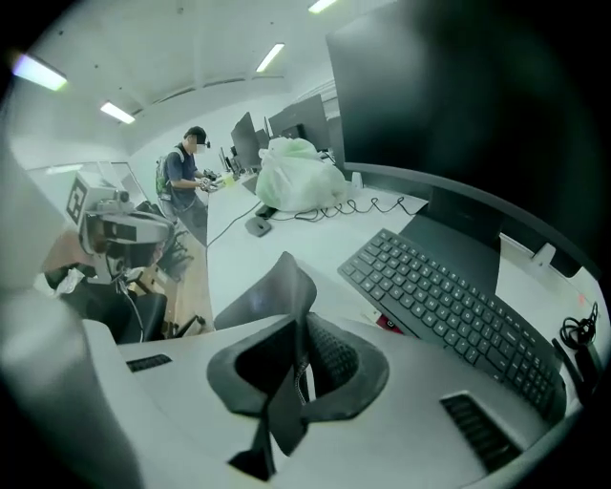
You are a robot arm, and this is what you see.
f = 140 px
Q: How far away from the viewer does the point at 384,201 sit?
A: 40cm.
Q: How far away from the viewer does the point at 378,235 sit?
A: 27cm.
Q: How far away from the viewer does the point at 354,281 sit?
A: 22cm.
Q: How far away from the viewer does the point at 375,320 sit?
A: 18cm.
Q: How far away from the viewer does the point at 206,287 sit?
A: 149cm.
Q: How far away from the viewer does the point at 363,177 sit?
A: 48cm.
